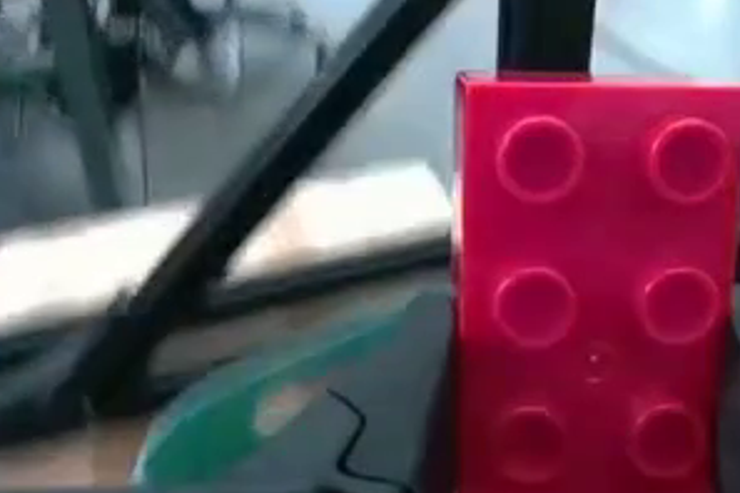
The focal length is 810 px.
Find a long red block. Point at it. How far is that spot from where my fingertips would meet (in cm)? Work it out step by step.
Where the fingertips would meet: at (565, 334), depth ≈ 11.0 cm
Long red block: at (599, 337), depth ≈ 9.2 cm
Ahead = object depth - fingertip depth = 9.2 - 11.0 = -1.8 cm
Right of the fingertips ≈ 0.2 cm
Down from the fingertips ≈ -0.3 cm
Straight-line distance = sqrt(ahead^2 + right^2 + down^2) = sqrt((-1.8)^2 + 0.2^2 + (-0.3)^2) = 1.8 cm
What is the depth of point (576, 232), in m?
0.090
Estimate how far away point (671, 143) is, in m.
0.089
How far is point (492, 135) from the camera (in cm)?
8.8
